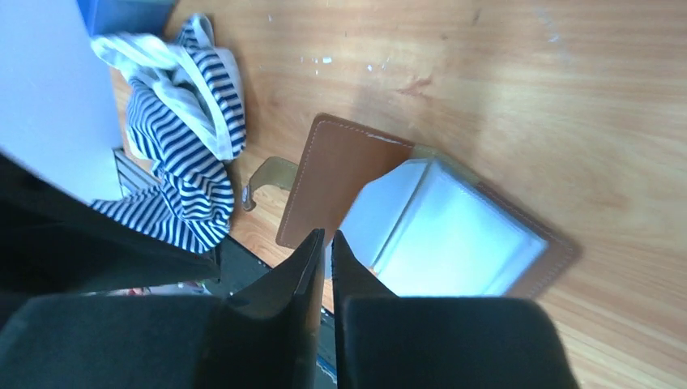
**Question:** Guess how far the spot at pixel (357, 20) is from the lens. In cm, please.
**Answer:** 21.6 centimeters or so.

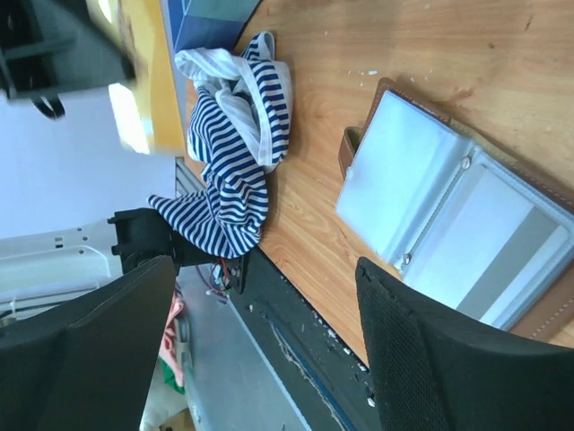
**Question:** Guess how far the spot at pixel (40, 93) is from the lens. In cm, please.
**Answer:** 19.9 centimeters or so.

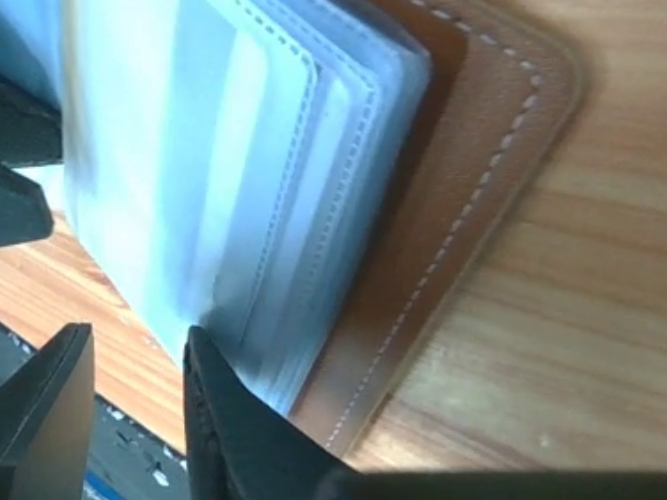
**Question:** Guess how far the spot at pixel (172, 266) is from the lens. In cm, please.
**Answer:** 14.3 centimeters or so.

